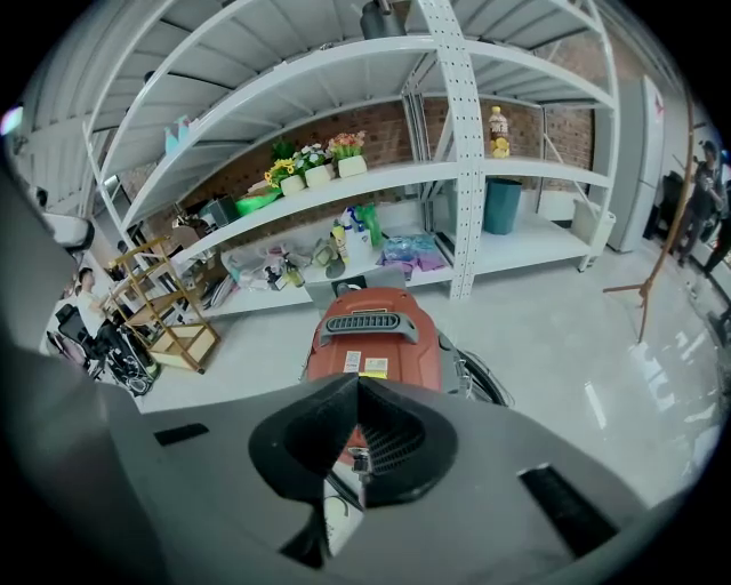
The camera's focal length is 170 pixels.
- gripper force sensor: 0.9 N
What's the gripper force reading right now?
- 0.9 N
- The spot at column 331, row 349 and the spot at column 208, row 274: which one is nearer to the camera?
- The spot at column 331, row 349
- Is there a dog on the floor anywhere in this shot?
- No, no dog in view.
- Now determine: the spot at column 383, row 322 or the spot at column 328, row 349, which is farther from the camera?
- The spot at column 328, row 349
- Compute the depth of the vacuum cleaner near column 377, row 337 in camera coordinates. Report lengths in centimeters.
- 25.7 centimeters
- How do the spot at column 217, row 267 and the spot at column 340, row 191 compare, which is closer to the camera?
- The spot at column 340, row 191
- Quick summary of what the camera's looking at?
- A fisheye view of a room with white metal shelves holding potted flowers, bottles and bags, a red machine with a grey handle in front, and a few people off to the sides.
